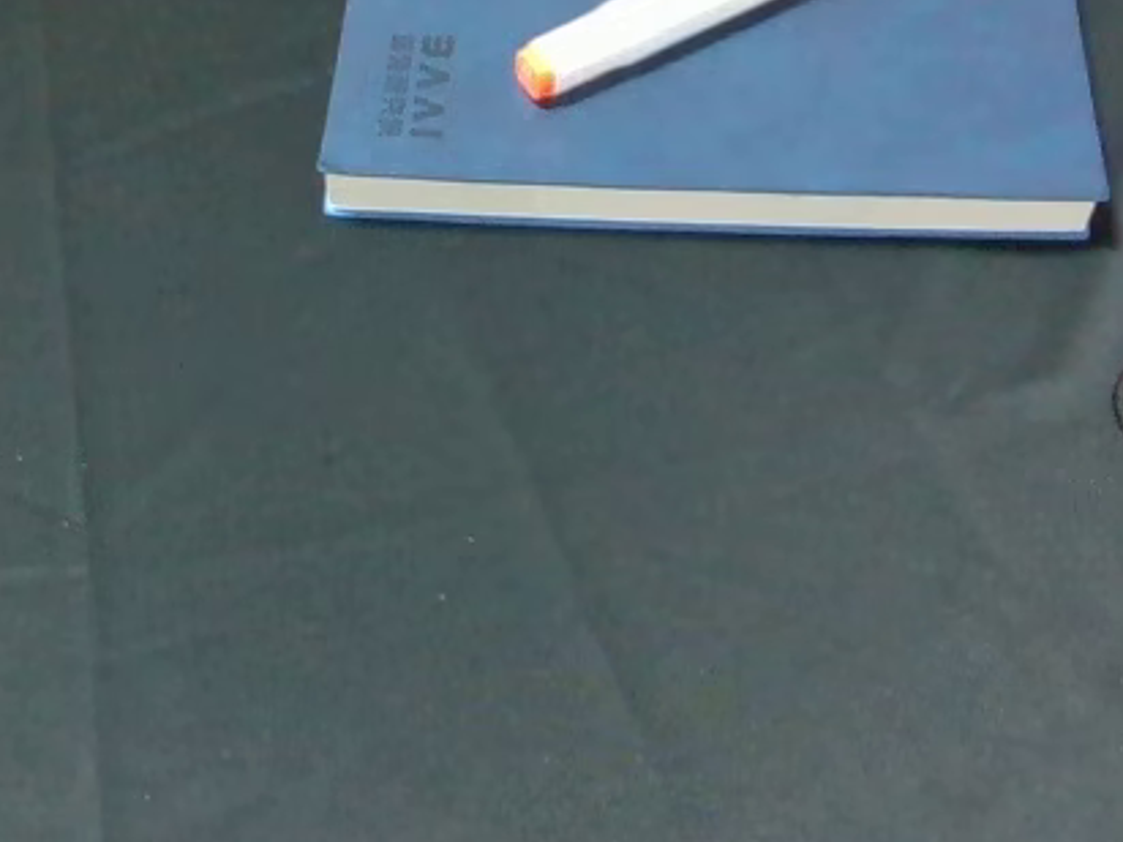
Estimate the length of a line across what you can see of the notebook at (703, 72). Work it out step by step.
True span: about 20.6 cm
Endpoints: (336, 72), (1088, 72)
Span in the image = 1088 - 336 = 752 px
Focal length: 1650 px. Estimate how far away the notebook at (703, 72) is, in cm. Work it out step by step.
Depth = focal length * true span / span in the image = 1650 * 20.6 / 752 = 45.2 cm
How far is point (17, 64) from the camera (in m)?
0.530
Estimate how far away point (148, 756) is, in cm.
36.5
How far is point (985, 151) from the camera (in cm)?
43.5
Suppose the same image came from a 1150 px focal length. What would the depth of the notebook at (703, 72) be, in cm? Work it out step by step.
Depth = focal length * true span / span in the image = 1150 * 20.6 / 752 = 31.5 cm
